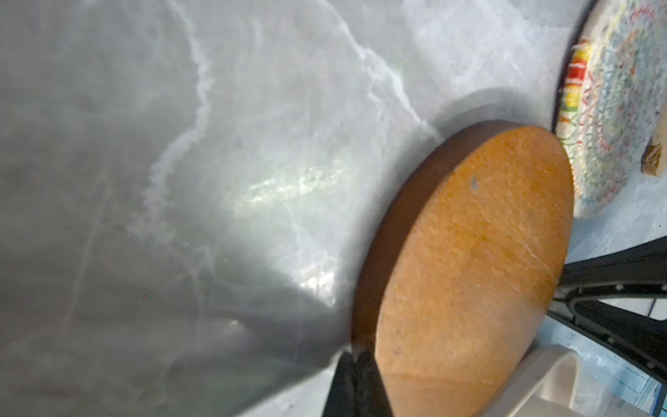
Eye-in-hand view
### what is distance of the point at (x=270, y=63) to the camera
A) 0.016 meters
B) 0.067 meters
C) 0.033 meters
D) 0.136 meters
B) 0.067 meters

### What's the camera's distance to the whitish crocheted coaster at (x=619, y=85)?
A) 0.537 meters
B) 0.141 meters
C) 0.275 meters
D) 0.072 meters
B) 0.141 meters

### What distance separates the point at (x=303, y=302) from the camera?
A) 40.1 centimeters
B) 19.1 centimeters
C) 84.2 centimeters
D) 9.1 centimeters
D) 9.1 centimeters

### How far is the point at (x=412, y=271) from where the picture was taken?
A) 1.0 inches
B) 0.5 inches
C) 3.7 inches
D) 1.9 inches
C) 3.7 inches

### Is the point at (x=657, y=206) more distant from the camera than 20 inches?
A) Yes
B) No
B) No

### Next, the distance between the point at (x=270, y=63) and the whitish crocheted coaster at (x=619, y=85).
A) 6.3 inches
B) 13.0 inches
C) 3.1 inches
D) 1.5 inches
A) 6.3 inches

